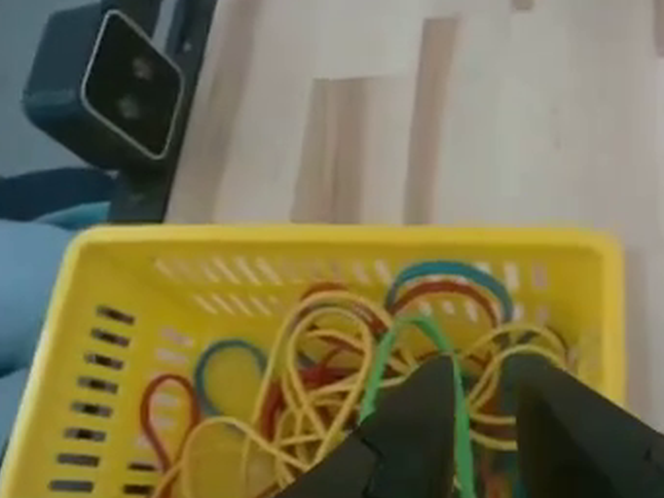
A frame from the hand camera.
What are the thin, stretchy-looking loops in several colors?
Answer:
Rubber bands
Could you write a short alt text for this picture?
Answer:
A dark gripper reaches into a plastic basket of colorful rubber bands on a wooden surface.
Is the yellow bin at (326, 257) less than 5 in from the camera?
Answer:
No
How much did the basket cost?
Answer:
The photo can't tell us that.
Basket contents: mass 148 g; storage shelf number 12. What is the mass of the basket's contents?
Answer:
148 g
